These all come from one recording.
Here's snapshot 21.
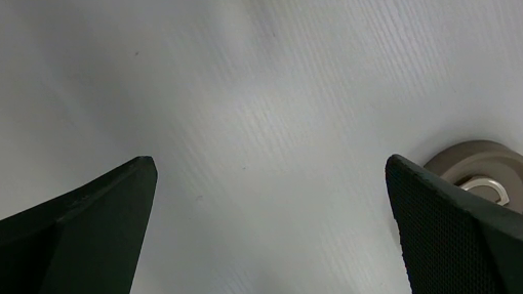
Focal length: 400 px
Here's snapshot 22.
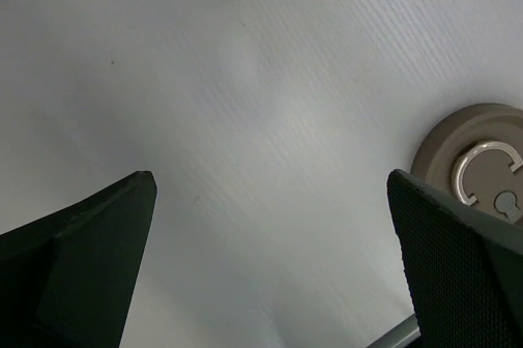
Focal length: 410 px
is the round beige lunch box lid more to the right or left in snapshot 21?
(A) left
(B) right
(B)
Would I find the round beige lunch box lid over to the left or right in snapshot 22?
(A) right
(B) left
(A)
